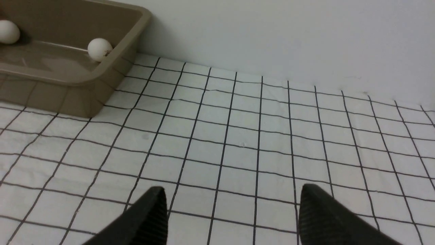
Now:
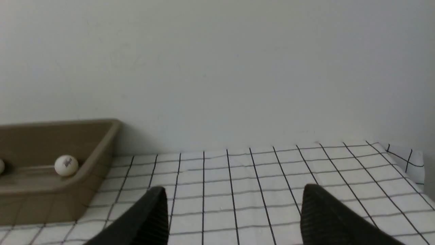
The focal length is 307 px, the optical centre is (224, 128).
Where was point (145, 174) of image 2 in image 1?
[169, 82]
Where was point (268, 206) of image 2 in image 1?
[295, 155]
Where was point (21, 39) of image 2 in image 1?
out of view
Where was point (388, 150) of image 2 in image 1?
out of view
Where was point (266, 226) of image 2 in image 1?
[289, 177]
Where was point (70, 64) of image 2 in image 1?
out of view
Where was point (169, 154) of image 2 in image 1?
[197, 65]
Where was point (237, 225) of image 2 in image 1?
[258, 168]
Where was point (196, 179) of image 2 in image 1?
[223, 103]
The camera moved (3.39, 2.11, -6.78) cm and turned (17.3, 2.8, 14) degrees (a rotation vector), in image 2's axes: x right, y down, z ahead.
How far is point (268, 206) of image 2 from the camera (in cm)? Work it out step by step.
In image 1: (295, 155)
Lens distortion: small
Corrected for the turn = (295, 155) rotated by (-17.3, -2.8, -14) degrees = (300, 234)
Parallax in x = 300 - 268 = 32 px
Pixels from centre = 300 - 224 = 76 px
Depth = (focal length × move right - pixels from centre × move ahead) / parallax = (307 × 3.39 - 76 × (-6.78)) / 32 = (1040.73 - (-515.28)) / 32 = 1556.01 / 32 = 48.6 cm
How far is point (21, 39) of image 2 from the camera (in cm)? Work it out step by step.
In image 1: out of view, so can't triangulate
Depth ≈ 54.4 cm
